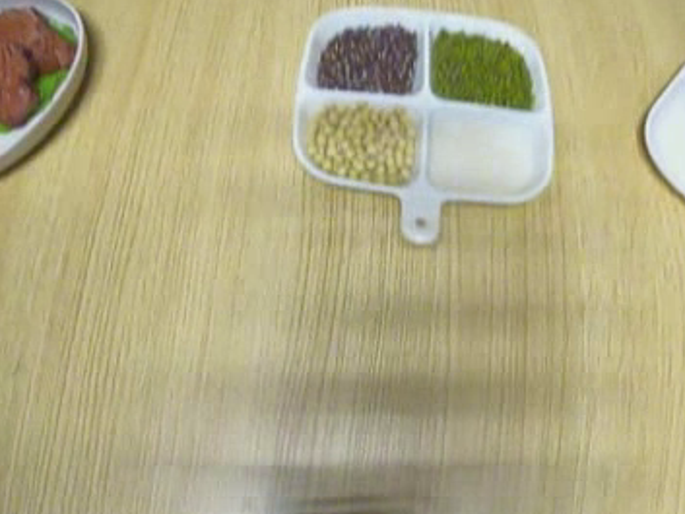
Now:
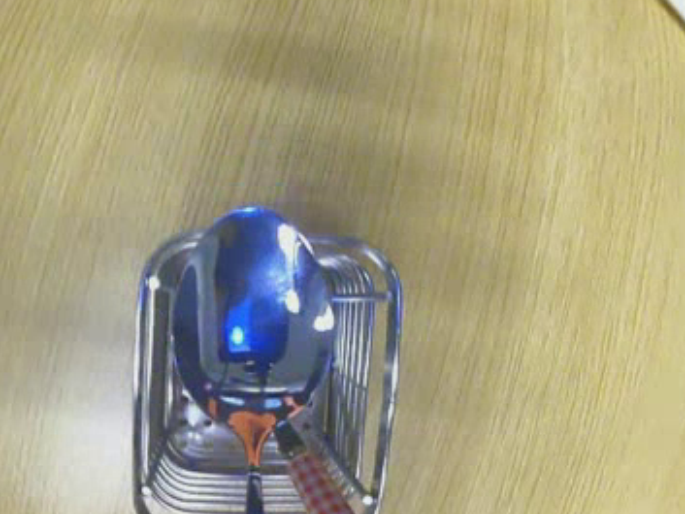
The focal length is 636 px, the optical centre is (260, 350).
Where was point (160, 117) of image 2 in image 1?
[239, 434]
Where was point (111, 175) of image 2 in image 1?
[209, 488]
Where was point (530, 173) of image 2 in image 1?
[566, 426]
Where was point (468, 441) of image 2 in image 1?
out of view
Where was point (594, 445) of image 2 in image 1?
out of view
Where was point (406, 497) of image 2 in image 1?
out of view
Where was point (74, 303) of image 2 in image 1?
out of view
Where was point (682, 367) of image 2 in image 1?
out of view
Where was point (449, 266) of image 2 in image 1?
out of view
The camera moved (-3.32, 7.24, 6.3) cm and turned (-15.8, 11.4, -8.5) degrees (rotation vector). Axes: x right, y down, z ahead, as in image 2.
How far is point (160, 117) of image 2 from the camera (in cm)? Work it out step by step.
Match in image 1: (239, 434)
Lens distortion: too large to triangulate
Estimated depth ~ 26.7 cm
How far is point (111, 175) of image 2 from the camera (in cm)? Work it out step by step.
Match in image 1: (209, 488)
Lens distortion: too large to triangulate
Estimated depth ~ 26.9 cm
